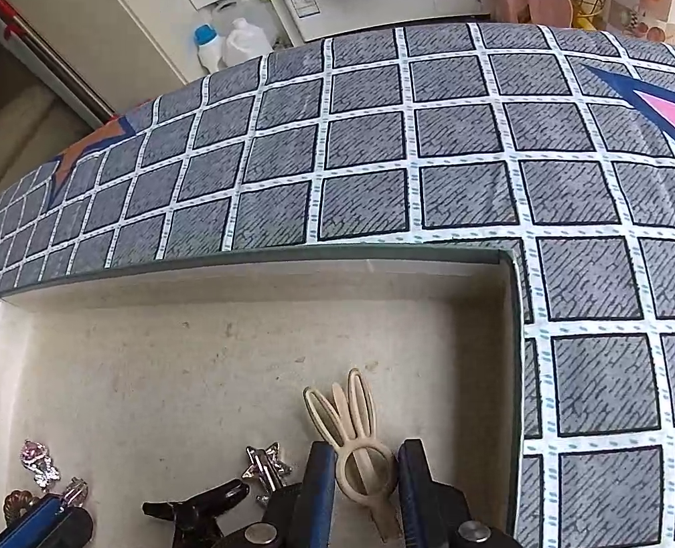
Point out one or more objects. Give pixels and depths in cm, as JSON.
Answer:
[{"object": "checked cloth", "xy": [441, 162], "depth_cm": 17.3}]

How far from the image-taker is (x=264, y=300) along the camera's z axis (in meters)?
0.163

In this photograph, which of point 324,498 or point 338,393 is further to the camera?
point 338,393

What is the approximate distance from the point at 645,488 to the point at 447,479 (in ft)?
0.228

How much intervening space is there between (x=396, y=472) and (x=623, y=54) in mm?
251

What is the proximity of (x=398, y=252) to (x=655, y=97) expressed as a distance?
17.9cm

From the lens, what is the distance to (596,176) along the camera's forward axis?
148 mm

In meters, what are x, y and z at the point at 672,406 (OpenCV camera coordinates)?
(0.114, 0.039, 0.100)

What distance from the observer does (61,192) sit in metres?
0.280

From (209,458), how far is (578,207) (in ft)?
0.577

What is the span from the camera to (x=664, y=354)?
0.359 feet

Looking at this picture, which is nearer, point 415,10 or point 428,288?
point 428,288

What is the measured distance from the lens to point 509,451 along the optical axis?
0.091 metres

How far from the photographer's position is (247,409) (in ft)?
0.478

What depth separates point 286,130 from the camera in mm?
211

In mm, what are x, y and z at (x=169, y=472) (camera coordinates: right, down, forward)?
(-70, 78, 144)

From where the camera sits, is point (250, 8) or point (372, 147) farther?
point (250, 8)

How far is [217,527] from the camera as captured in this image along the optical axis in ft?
0.402
